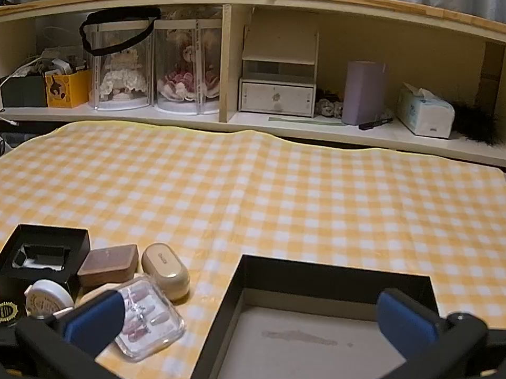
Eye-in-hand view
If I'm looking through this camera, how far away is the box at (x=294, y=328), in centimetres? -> Roughly 39 cm.
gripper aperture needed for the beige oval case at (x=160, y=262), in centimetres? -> 4 cm wide.
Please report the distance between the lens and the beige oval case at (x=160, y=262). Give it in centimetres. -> The camera is 42 cm from the beige oval case at (x=160, y=262).
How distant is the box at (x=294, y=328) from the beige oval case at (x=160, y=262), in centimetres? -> roughly 16 cm
